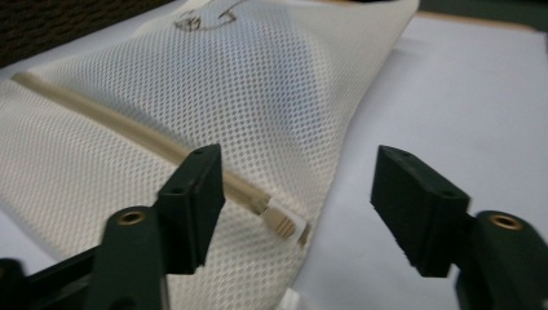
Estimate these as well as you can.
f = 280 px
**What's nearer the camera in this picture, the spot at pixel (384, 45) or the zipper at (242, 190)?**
The zipper at (242, 190), I think.

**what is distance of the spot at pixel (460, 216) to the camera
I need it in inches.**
Around 2.8 inches.

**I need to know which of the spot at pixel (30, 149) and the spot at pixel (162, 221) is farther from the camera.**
The spot at pixel (30, 149) is more distant.

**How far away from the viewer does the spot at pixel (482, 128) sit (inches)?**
Depth: 8.8 inches.

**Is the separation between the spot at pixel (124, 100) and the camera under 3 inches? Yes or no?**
No

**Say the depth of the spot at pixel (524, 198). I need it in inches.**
It's roughly 7.0 inches from the lens.

